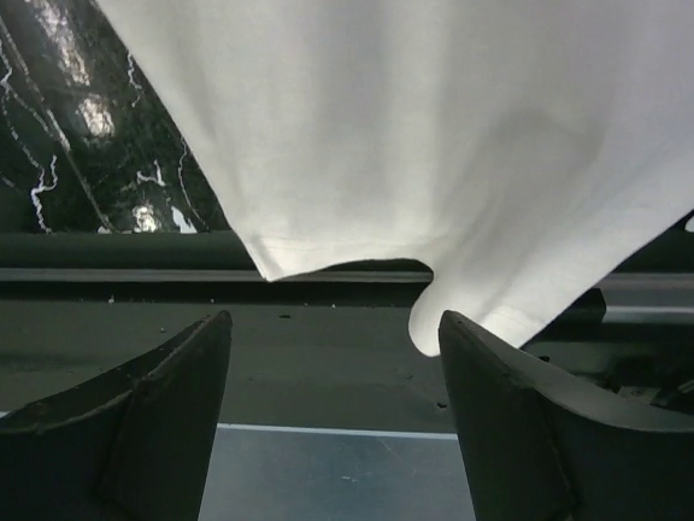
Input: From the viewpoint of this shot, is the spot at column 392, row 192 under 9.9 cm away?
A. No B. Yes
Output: A
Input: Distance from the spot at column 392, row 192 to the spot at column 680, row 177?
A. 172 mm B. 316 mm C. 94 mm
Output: C
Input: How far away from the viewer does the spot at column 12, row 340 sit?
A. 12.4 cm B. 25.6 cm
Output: B
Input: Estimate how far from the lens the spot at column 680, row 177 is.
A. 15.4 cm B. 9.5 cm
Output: A
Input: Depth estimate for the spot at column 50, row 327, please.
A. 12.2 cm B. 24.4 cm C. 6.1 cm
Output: B
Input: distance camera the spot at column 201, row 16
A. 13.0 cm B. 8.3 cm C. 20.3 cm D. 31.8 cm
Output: A
